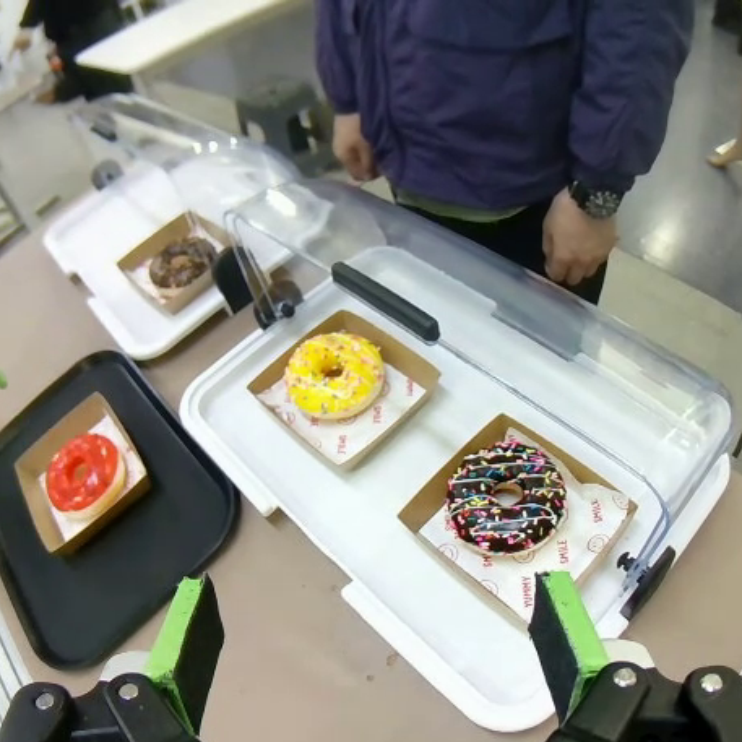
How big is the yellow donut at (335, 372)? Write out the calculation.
Physical size ≈ 9.6 cm
Edges: (284, 375), (383, 375)
Size in the image = 383 - 284 = 99 px
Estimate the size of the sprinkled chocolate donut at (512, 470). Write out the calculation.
Physical size ≈ 9.2 cm
Edges: (452, 519), (563, 477)
Size in the image = sqrt((563 - 452)^2 + (519 - 477)^2) = 119 px
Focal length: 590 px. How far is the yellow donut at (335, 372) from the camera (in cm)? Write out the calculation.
Depth = focal length * physical size / size in the image = 590 * 9.6 / 99 = 57.2 cm
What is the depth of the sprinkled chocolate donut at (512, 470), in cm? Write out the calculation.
Depth = focal length * physical size / size in the image = 590 * 9.2 / 119 = 45.6 cm
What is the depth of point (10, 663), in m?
0.527
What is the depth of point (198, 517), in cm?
52.0
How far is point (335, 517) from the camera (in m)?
0.493
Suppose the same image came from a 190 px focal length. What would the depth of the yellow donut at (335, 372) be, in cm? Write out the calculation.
Depth = focal length * physical size / size in the image = 190 * 9.6 / 99 = 18.4 cm
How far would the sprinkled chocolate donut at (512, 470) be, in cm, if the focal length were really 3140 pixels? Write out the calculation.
Depth = focal length * physical size / size in the image = 3140 * 9.2 / 119 = 242.8 cm
